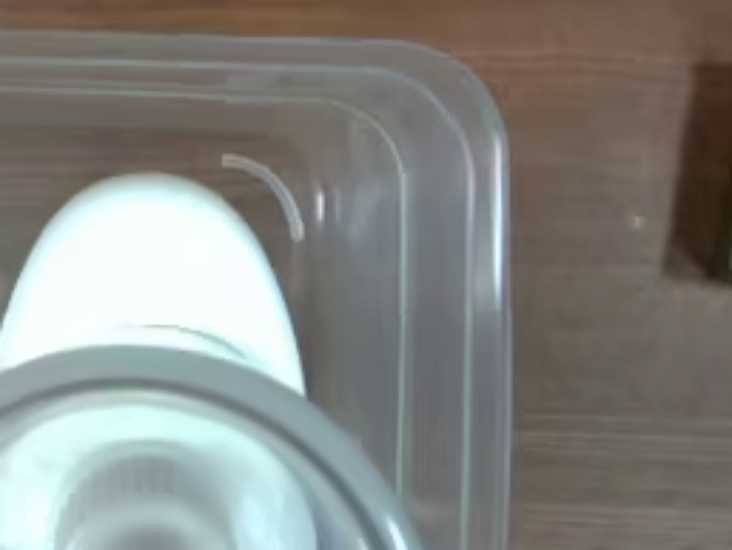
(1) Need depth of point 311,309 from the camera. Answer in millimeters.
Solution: 261 mm
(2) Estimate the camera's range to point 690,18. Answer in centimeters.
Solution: 28.0 cm
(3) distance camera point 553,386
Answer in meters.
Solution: 0.279 m
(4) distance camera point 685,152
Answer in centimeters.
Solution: 28.3 cm
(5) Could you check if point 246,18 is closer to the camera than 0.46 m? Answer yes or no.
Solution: Yes
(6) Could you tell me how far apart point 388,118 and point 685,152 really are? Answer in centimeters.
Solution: 8.6 cm
